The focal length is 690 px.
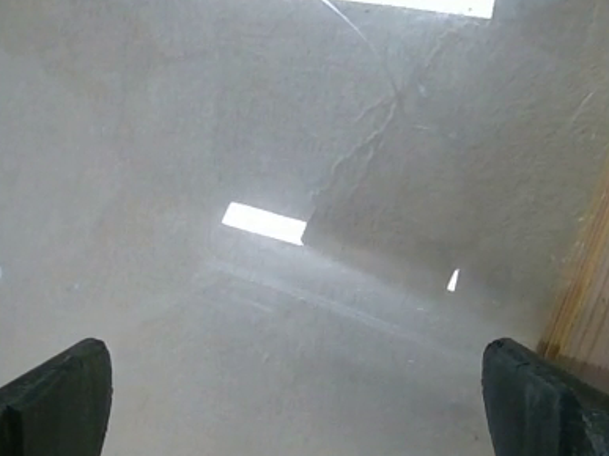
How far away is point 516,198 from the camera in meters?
0.152

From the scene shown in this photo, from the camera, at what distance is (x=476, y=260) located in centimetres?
16.0

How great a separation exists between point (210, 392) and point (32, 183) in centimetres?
8.9

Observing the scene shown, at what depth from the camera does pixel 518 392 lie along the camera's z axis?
12.4cm

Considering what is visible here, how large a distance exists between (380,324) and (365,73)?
6.3cm

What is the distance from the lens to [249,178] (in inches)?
7.20

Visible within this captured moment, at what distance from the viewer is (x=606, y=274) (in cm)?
12.7

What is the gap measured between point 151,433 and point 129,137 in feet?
0.336

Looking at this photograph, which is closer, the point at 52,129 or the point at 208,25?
the point at 208,25

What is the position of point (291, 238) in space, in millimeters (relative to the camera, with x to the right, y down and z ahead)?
(-3, 3, 182)

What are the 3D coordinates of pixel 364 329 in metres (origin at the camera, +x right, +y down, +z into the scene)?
(0.016, 0.027, 0.179)

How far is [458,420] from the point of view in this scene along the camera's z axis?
0.174 m

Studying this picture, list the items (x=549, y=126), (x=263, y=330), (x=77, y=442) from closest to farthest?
(x=77, y=442), (x=549, y=126), (x=263, y=330)

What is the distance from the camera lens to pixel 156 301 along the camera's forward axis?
0.693 feet

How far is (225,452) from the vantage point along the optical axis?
0.713 feet

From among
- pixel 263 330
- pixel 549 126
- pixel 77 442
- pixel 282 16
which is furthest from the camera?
pixel 263 330

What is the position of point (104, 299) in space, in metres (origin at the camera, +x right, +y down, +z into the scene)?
(-0.066, 0.024, 0.223)

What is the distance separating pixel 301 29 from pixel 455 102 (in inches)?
1.59

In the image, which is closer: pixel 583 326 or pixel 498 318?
pixel 583 326

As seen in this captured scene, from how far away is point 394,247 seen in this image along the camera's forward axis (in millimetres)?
169

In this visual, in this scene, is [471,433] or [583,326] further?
[471,433]

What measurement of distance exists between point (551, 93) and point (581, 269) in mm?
37

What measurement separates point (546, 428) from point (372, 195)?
75 millimetres
